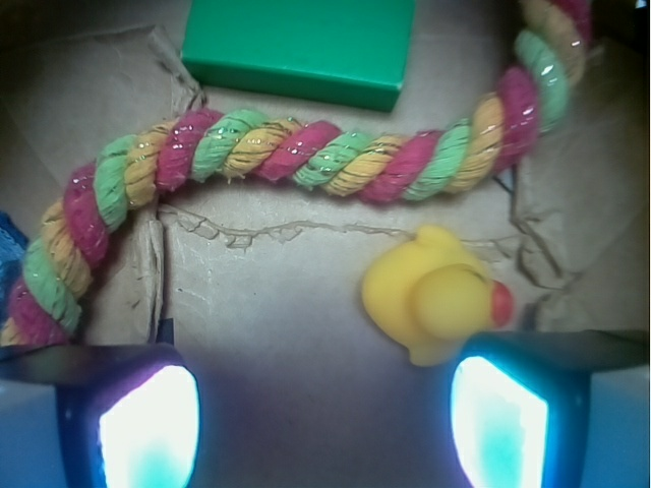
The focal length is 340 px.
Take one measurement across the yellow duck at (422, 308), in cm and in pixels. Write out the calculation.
Actual size ≈ 3.0 cm
Opposite edges: (392, 338), (476, 258)
Apparent size = sqrt((476 - 392)^2 + (338 - 258)^2) = 116 px
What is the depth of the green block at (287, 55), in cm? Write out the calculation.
Actual size ≈ 6.1 cm
Opposite edges: (182, 55), (407, 55)
Apparent size = 407 - 182 = 225 px
Distance = focal length * actual size / apparent size = 340 * 6.1 / 225 = 9.2 cm
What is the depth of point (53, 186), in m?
0.102
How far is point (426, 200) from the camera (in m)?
0.098
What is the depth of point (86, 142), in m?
0.102
